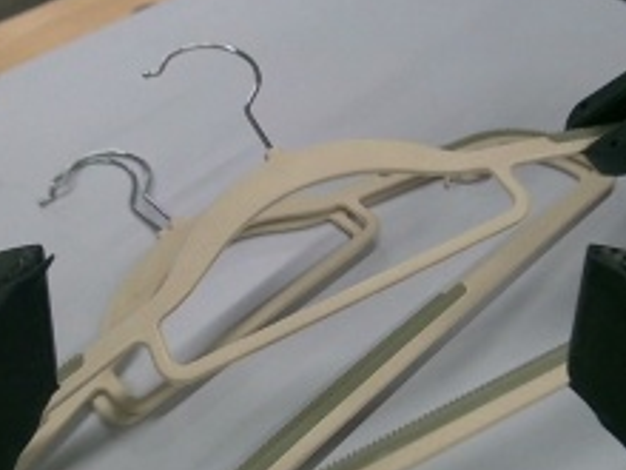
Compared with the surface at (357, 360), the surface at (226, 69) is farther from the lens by 13.7 centimeters.
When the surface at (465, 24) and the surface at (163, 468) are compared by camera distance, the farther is the surface at (465, 24).
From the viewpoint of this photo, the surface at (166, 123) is 37.0 centimeters away.
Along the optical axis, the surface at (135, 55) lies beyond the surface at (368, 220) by 9.1 centimeters.
